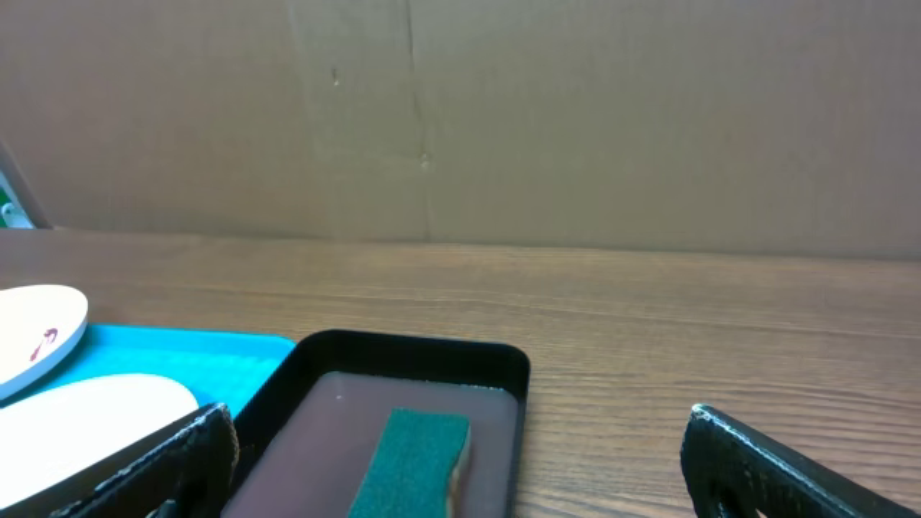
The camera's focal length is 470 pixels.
The sideways and vertical offset from the gripper's axis to the sponge at <407, 489> is 27 millimeters left and 152 millimeters down.
Looking down the gripper's axis, the fingertips are behind the sponge at <407, 489> by 108 millimeters.
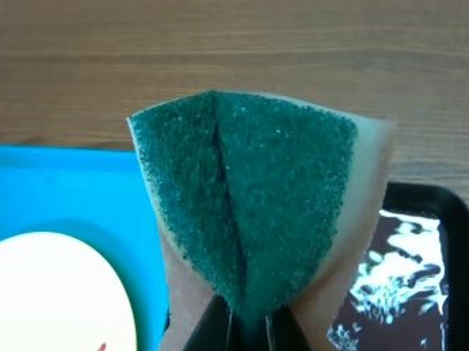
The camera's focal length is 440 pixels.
The sideways and vertical offset from the gripper's axis to the yellow plate at <26, 336> is 172 millimeters left and 198 millimeters down.
Looking down the gripper's axis, the fingertips are behind the sponge at <246, 153> by 16 millimeters.
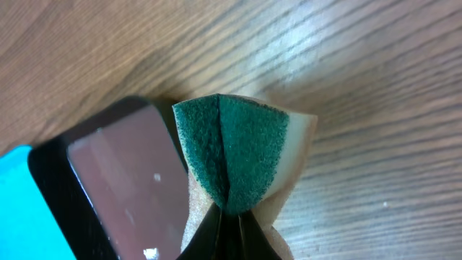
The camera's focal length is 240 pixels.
The sideways and vertical offset from the gripper's axis to the green sponge at <233, 133> is 2 millimeters right and 34 millimeters up.
Looking down the gripper's axis, the fingertips are behind the green sponge at <233, 133> by 6 millimeters.
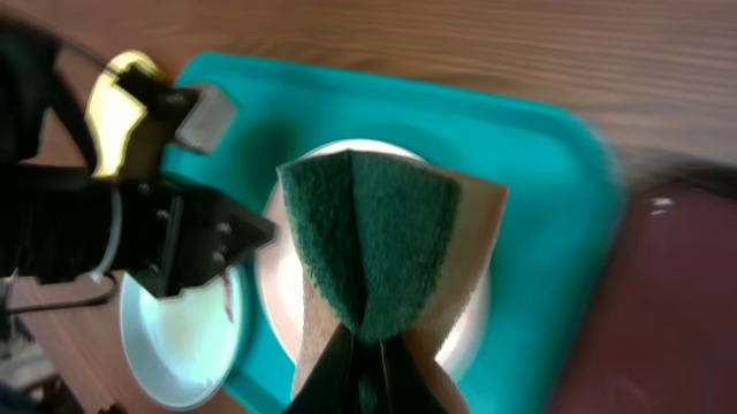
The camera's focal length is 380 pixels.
The sideways and vertical offset from the gripper's axis to the turquoise tray at <513, 142> is 91 millimeters right and 11 millimeters up.
Looking down the gripper's axis, the fingertips are behind the turquoise tray at <513, 142> by 157 millimeters.
